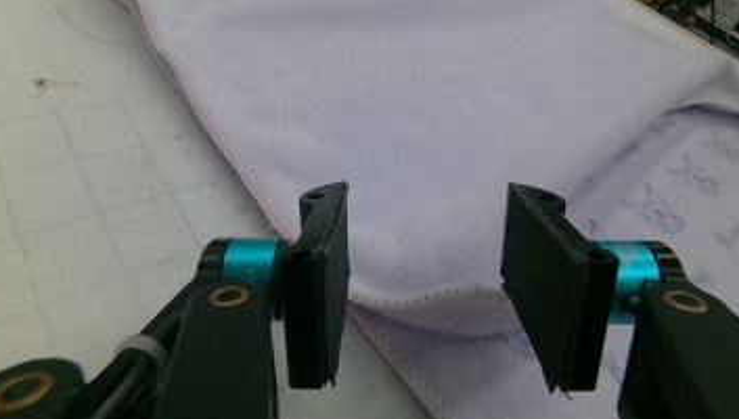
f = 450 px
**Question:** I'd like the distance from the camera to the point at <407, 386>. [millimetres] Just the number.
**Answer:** 120

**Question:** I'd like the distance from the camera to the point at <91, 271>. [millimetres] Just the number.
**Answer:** 119

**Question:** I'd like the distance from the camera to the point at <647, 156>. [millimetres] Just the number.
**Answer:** 235

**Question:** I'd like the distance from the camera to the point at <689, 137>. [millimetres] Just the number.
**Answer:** 264

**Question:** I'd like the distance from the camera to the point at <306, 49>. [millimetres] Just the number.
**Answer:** 212

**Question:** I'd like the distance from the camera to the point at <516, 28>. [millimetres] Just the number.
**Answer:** 295

